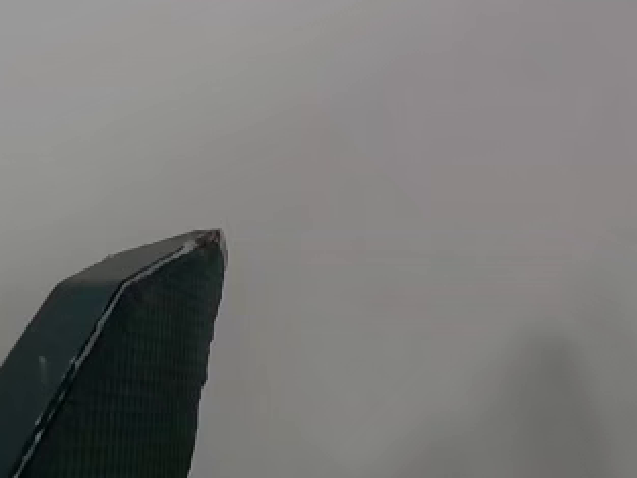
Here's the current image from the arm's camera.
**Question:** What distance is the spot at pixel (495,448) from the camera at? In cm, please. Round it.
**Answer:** 13 cm

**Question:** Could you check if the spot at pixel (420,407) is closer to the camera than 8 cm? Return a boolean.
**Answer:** false

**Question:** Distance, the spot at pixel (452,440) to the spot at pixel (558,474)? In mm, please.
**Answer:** 17 mm

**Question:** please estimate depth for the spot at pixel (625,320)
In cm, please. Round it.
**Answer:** 13 cm

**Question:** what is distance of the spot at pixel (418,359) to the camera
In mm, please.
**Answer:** 135 mm

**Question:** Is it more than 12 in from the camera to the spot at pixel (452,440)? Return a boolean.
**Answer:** false

